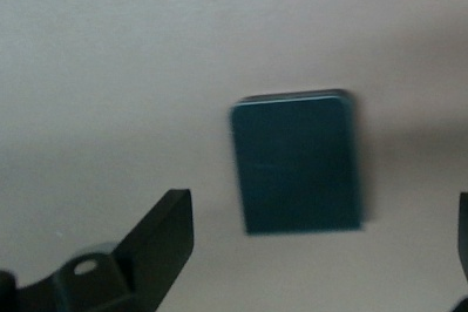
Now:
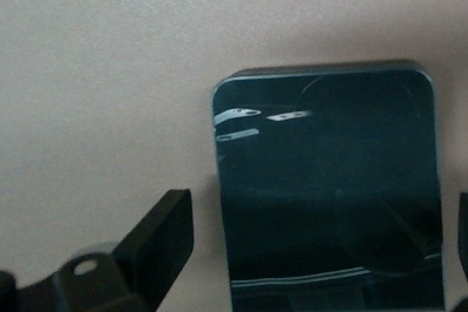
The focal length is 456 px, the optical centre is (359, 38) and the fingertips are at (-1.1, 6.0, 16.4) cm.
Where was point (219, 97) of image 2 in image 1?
[232, 116]
